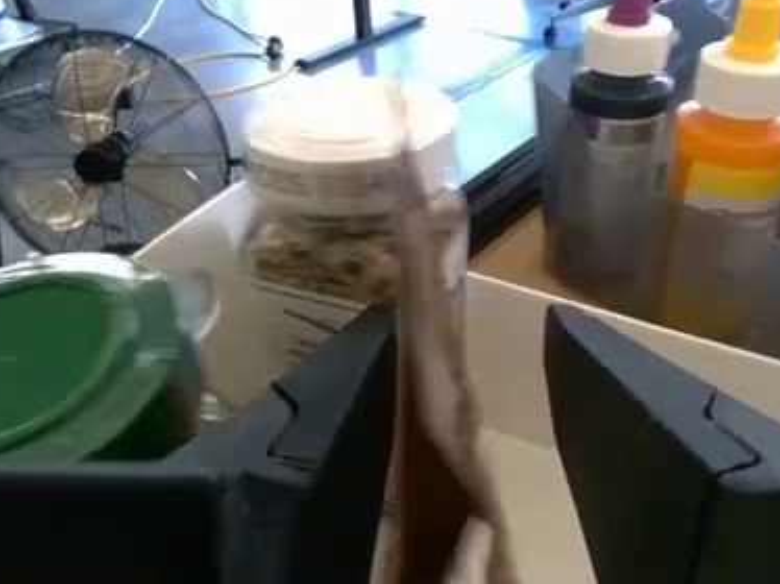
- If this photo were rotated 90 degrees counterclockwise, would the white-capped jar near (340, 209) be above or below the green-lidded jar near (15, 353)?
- Above.
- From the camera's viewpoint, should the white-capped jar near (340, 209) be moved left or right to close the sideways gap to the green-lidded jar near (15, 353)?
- Left.
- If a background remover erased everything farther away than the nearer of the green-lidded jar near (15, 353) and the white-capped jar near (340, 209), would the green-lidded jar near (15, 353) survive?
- Yes.
